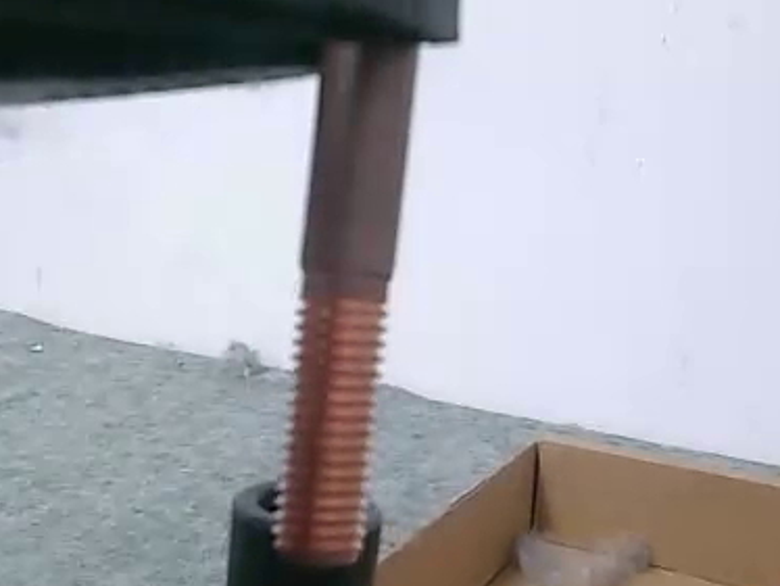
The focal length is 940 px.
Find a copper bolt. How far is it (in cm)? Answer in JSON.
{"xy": [366, 84], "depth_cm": 9.6}
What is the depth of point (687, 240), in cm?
41.8
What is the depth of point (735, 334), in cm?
42.1
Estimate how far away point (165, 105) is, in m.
0.559
